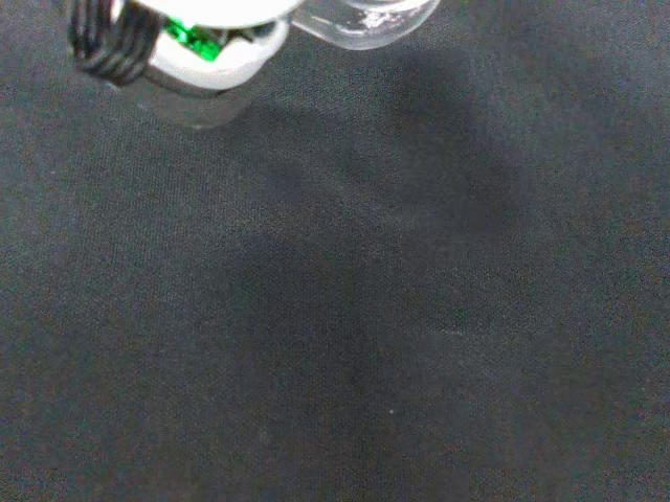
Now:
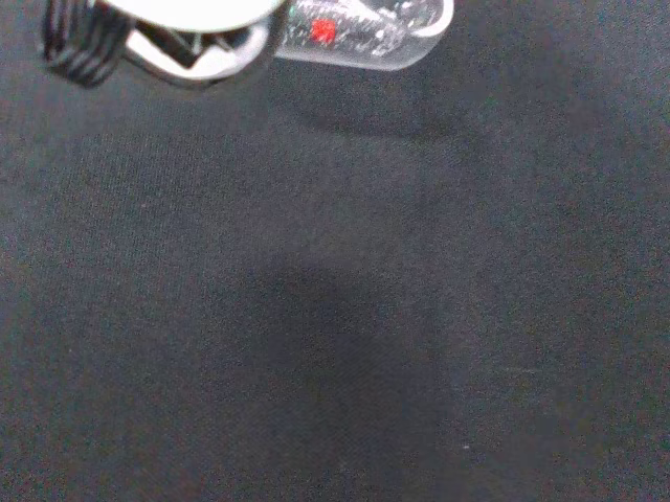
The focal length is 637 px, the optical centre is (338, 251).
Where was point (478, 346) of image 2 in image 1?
[408, 314]
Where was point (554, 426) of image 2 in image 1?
[481, 389]
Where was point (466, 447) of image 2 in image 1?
[392, 412]
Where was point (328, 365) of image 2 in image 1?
[256, 337]
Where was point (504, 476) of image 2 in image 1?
[430, 439]
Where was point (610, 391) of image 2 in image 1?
[538, 354]
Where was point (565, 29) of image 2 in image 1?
out of view
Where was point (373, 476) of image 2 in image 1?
[301, 443]
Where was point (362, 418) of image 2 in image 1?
[291, 388]
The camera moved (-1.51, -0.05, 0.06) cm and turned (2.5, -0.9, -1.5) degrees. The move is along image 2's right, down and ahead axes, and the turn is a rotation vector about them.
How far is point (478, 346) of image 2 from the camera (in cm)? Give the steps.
Same point in image 1: (408, 314)
Lens distortion: small
Without the rotation = (408, 314) rotated by (-2.5, 0.9, 1.5) degrees = (416, 344)
Disparity in x = 416 - 478 = -62 px
Pixels from centre = 416 - 338 = 78 px
Depth = (focal length × move right - pixels from centre × move ahead) / disparity = (637 × (-1.51) - 78 × 0.06) / (-62) = (-961.87 - 4.68) / (-62) = -966.55 / (-62) = 15.6 cm
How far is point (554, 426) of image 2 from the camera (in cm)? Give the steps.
Same point in image 1: (481, 389)
Lens distortion: small
Without the rotation = (481, 389) rotated by (-2.5, 0.9, 1.5) degrees = (489, 423)
Disparity in x = 489 - 554 = -65 px
Pixels from centre = 489 - 338 = 151 px
Depth = (focal length × move right - pixels from centre × move ahead) / disparity = (637 × (-1.51) - 151 × 0.06) / (-65) = (-961.87 - 9.06) / (-65) = -970.93 / (-65) = 14.9 cm
